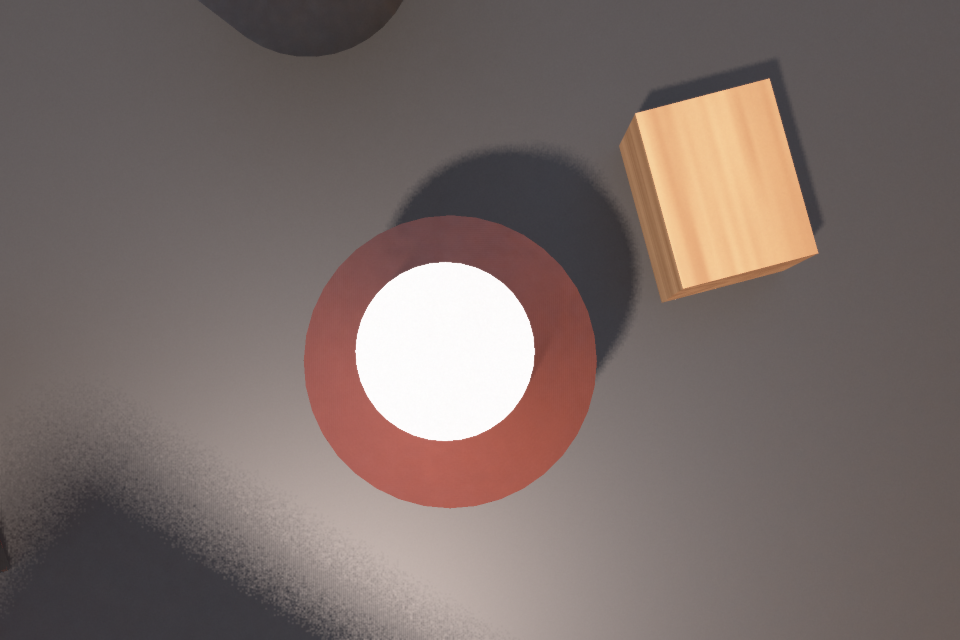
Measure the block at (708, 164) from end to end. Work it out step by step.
Physical span ≈ 4.4 cm
Edge pixels: (691, 99), (740, 281)
Span in pixels = √((740 − 691)² + (281 − 99)²) = 188 px
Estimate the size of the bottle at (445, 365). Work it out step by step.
Physical span ≈ 5.6 cm
Edge pixels: (347, 464), (553, 258)
Span in pixels = √((553 − 347)² + (464 − 258)²) = 291 px
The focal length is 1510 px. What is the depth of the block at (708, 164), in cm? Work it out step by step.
Distance from the camera = focal length × physical span ÷ span in pixels = 1510 × 4.4 ÷ 188 = 35.3 cm
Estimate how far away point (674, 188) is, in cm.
34.7
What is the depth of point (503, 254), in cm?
28.4
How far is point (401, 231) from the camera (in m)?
0.292
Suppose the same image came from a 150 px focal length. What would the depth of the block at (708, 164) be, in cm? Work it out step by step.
Distance from the camera = focal length × physical span ÷ span in pixels = 150 × 4.4 ÷ 188 = 3.5 cm
